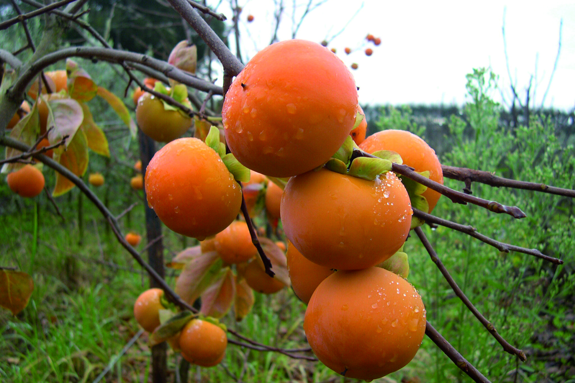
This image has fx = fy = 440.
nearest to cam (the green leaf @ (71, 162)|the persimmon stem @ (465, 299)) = persimmon stem
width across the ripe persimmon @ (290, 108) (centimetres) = 6.7
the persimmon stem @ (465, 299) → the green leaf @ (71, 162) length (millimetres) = 441
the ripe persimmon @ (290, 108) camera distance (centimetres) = 20.2
